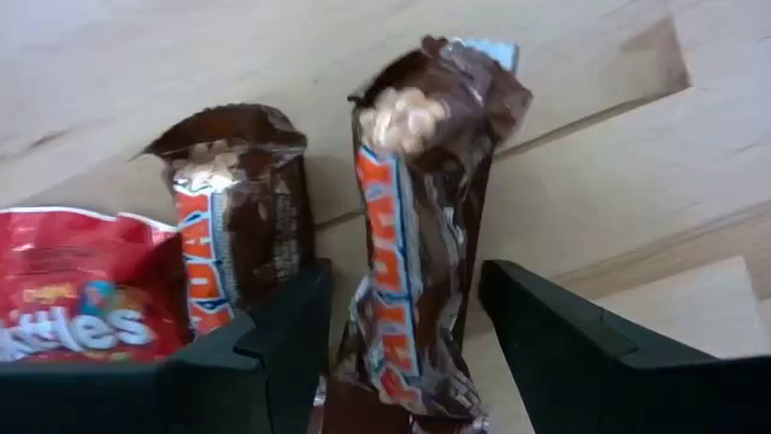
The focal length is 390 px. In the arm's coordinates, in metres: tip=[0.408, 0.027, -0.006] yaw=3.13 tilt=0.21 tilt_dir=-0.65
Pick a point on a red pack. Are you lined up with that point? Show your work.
Red pack: pixel (72, 306)
Where the gripper would land: (421, 281)
Gap right in the picture ≈ -0.090 m
Gap up in the picture ≈ -0.004 m
Picture right, in the arm's axes = (cos(yaw), sin(yaw)) = (cos(3.13), sin(3.13)) = (-1.000, 0.012)
Picture up, in the arm's axes = (-sin(yaw), cos(yaw)) = (-0.012, -1.000)
Move = gap right · picture right + gap up · picture up = -0.090 · (-1.000, 0.012) + (-0.004) · (-0.012, -1.000) = (0.090, 0.003) m
New position = tip + move = (0.408, 0.027) + (0.090, 0.003) = (0.498, 0.030) m
Distance to move = √(0.090² + 0.003²) = 0.090 m
Lined up (within 0.02 m)? 0.090 ≥ 0.02, so no
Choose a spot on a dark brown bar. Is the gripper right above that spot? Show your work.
Dark brown bar: pixel (415, 206)
Where the gripper would land: (421, 281)
Gap right in the picture ≈ 0.001 m
Gap up in the picture ≈ 0.027 m
Picture right, in the arm's axes = (cos(yaw), sin(yaw)) = (cos(3.13), sin(3.13)) = (-1.000, 0.012)
Picture up, in the arm's axes = (-sin(yaw), cos(yaw)) = (-0.012, -1.000)
Move = gap right · picture right + gap up · picture up = 0.001 · (-1.000, 0.012) + 0.027 · (-0.012, -1.000) = (-0.001, -0.027) m
New position = tip + move = (0.408, 0.027) + (-0.001, -0.027) = (0.407, 0.000) m
Distance to move = √((-0.001)² + (-0.027)²) = 0.027 m
Lined up (within 0.02 m)? 0.027 ≥ 0.02, so no
